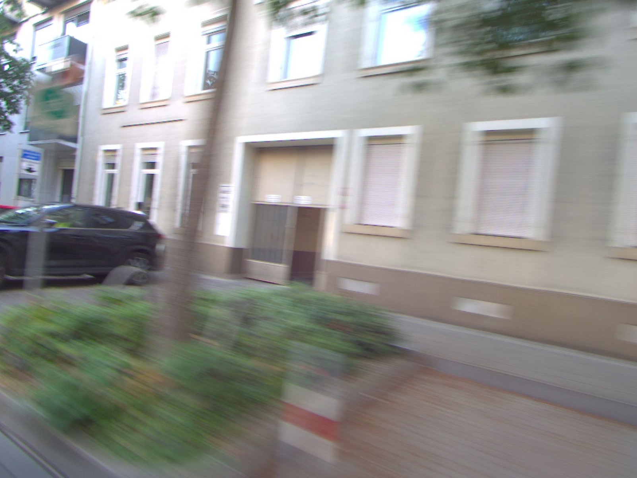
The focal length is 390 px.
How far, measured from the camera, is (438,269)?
25.5 ft

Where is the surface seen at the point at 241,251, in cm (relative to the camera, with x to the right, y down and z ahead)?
(-220, 35, 1130)

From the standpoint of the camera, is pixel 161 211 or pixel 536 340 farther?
pixel 161 211

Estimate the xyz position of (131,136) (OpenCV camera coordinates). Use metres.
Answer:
(-6.51, -3.42, 13.91)

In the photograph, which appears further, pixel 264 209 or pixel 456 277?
pixel 264 209

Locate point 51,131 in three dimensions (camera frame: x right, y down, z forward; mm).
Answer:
(-2372, -919, 3571)

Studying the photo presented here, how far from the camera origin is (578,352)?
6244 mm

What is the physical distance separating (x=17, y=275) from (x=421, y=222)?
752cm

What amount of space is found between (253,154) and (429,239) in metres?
5.85

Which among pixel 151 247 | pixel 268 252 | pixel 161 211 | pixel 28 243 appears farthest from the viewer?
pixel 161 211

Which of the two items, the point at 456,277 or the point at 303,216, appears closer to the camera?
the point at 456,277

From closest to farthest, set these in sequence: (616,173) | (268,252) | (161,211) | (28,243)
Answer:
1. (616,173)
2. (28,243)
3. (268,252)
4. (161,211)

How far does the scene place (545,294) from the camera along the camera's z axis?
6.71m

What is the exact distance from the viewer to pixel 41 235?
725cm

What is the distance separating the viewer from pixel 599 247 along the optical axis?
638 centimetres

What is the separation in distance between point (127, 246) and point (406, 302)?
606 cm

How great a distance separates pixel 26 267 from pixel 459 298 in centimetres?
794

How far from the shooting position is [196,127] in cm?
310

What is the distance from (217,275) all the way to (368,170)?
16.8ft

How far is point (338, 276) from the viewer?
8.90 meters

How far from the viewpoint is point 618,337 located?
20.0 feet

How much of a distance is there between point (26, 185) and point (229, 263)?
13532 mm

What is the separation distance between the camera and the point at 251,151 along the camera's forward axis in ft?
37.0
